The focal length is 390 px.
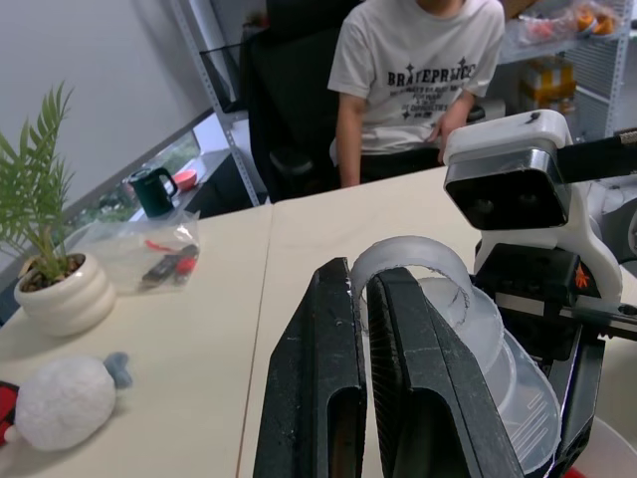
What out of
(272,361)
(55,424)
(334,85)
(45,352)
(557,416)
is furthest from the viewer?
(334,85)

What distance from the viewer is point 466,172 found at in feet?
0.512

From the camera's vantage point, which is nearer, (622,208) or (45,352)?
(622,208)

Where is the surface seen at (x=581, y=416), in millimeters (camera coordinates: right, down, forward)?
(89, 60, 131)

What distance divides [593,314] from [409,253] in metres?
0.102

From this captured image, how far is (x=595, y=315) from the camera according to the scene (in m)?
0.146

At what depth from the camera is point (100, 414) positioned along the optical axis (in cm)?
34.5

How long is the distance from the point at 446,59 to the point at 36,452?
1.108m

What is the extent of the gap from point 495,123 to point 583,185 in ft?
0.144

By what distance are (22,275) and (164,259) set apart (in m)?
0.166

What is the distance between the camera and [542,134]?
14.1cm

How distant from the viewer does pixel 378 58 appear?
1.010 m

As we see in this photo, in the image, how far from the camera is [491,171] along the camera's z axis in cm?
14.8

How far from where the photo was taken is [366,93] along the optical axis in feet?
3.465

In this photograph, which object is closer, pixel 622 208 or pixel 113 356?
pixel 622 208

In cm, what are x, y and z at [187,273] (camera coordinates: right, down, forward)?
(-17.8, 4.7, 54.2)

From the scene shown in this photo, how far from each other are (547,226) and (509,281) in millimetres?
28

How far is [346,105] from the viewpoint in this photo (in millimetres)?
1065

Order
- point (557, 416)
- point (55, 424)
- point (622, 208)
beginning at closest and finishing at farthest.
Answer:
point (557, 416), point (622, 208), point (55, 424)

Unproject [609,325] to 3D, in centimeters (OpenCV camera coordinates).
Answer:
(10.9, 3.2, 14.5)

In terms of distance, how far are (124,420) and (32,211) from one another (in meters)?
0.254

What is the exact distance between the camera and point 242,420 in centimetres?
33.7

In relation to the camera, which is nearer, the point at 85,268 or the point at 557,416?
the point at 557,416
